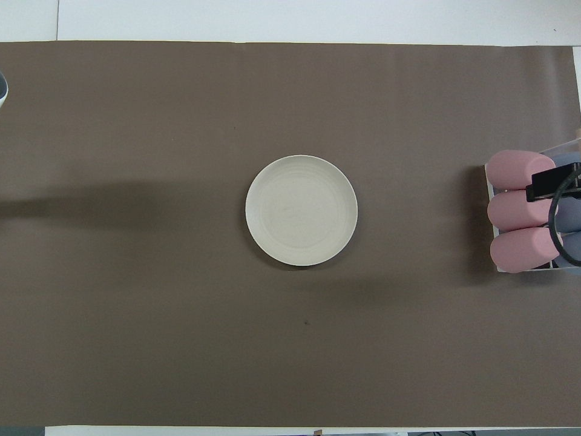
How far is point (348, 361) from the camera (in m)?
0.825
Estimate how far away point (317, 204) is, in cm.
85.1
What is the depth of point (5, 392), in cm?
81.2
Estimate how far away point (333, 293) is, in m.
0.842
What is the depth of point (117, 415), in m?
0.814
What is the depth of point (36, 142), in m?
0.876
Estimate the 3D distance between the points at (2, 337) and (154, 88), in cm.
59.6
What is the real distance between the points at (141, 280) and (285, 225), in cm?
31.3
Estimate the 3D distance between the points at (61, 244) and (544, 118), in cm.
104.9
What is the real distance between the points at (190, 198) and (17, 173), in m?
0.367
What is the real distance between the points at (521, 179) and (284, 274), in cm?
45.3
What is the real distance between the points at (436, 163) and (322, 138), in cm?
24.5
